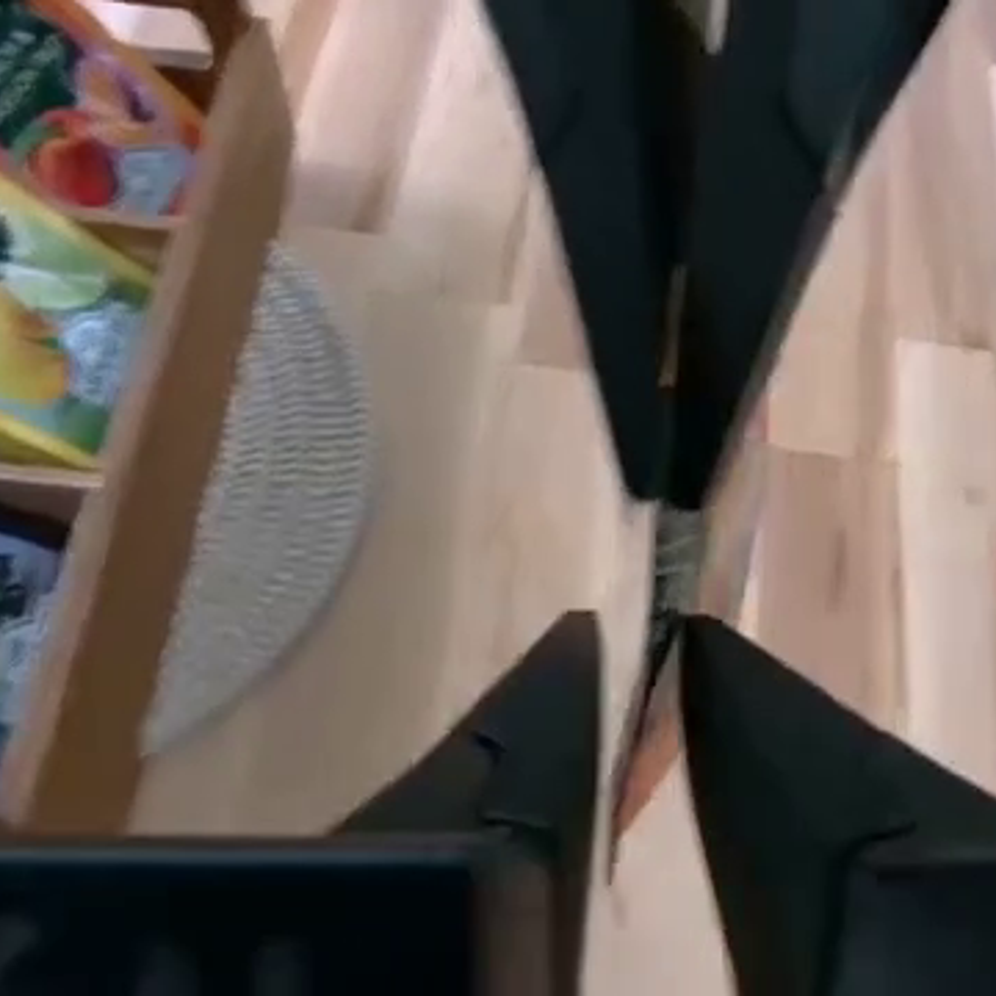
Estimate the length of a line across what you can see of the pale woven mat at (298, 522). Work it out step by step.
True size ≈ 4.6 cm
Edge pixels: (206, 498), (358, 539)
Apparent size = √((358 − 206)² + (539 − 498)²) = 157 px
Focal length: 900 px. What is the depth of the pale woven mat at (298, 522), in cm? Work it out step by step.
Distance = focal length × true size ÷ apparent size = 900 × 4.6 ÷ 157 = 26.4 cm
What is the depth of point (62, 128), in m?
0.25
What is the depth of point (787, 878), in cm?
7.1
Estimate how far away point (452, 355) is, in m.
0.29
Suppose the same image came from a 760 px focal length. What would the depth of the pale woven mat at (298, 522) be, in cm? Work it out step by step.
Distance = focal length × true size ÷ apparent size = 760 × 4.6 ÷ 157 = 22.3 cm
